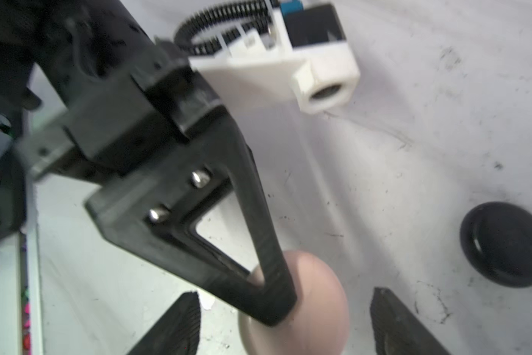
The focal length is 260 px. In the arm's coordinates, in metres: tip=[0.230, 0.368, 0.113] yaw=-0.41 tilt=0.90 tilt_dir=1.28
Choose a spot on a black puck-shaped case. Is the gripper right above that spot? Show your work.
Black puck-shaped case: at (506, 244)
Going straight down, the gripper lands at: (283, 300)
Offset right in the image ≈ 0.130 m
Offset up in the image ≈ 0.025 m
Image right, in the arm's axes = (cos(yaw), sin(yaw)) = (cos(-0.41), sin(-0.41)) = (0.917, -0.399)
Image up, in the arm's axes = (-sin(yaw), cos(yaw)) = (0.399, 0.917)
Move = offset right × image right + offset up × image up = 0.130 × (0.917, -0.399) + 0.025 × (0.399, 0.917) = (0.129, -0.029) m
Target = tip + move = (0.230, 0.368) + (0.129, -0.029) = (0.359, 0.339) m
Length of the move = √(0.129² + (-0.029)²) = 0.132 m
Lined up (within 0.02 m)? 0.132 ≥ 0.02, so no
